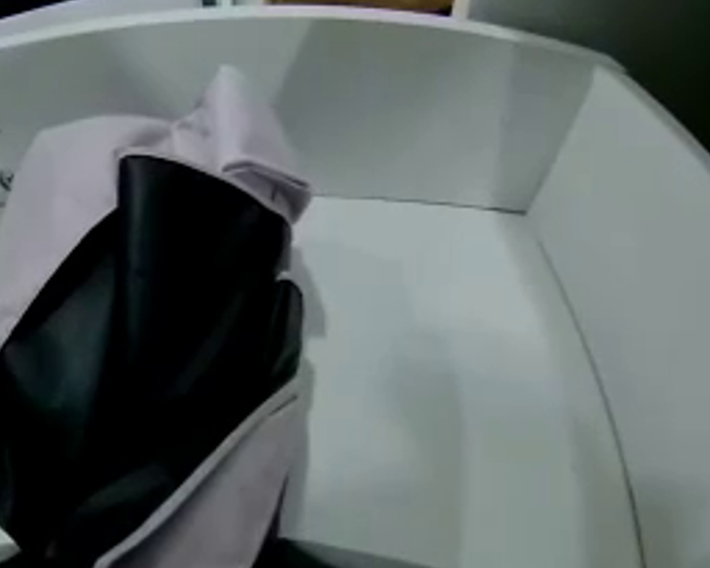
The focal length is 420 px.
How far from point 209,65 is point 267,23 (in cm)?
2.8

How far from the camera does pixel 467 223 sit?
0.732 ft

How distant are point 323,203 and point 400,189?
0.127 feet

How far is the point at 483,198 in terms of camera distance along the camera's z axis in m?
0.229

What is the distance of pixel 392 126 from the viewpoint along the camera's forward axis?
0.635 ft

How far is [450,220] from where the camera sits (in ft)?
0.727

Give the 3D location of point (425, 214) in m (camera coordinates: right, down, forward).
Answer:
(0.035, -0.033, 0.220)

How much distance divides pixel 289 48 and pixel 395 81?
4.6 cm

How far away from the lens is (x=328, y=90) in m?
0.176

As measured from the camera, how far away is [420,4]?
277mm

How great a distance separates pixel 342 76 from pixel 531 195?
115 millimetres

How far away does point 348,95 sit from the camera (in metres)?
0.179

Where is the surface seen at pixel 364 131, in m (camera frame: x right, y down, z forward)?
(0.007, -0.067, 0.193)

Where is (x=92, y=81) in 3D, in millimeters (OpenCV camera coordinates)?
(-99, -89, 142)

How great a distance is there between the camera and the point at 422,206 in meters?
0.224

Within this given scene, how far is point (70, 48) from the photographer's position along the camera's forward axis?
0.130 m
